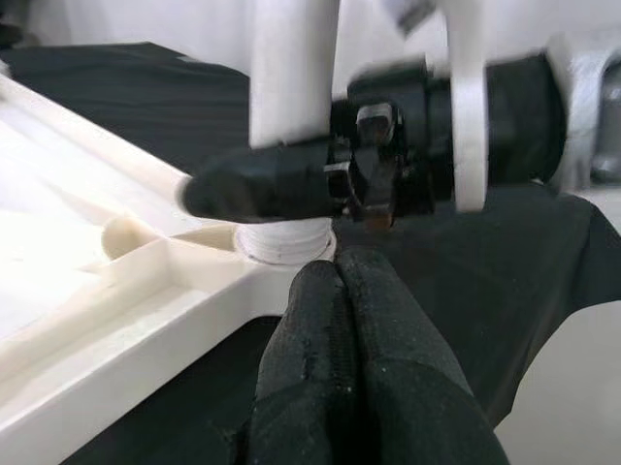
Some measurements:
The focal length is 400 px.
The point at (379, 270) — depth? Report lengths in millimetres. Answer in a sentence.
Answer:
I'd say 79 mm.
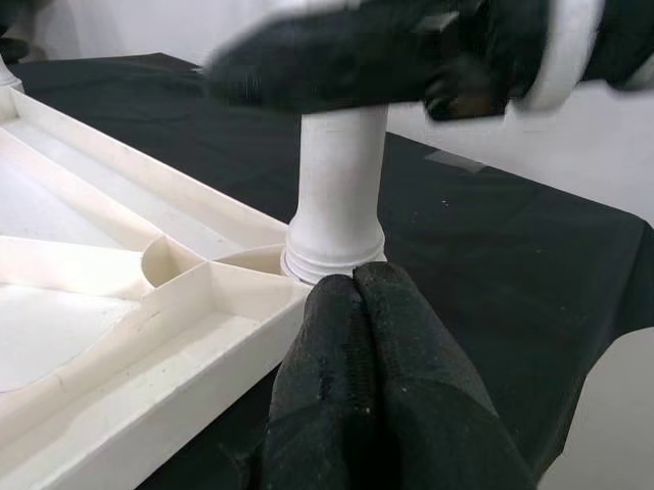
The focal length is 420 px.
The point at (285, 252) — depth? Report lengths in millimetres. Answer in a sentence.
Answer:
I'd say 209 mm.
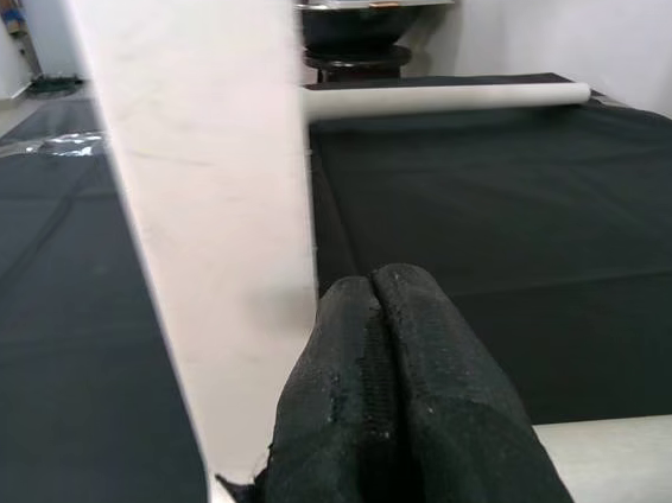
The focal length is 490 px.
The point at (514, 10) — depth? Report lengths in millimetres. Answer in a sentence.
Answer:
I'd say 856 mm.
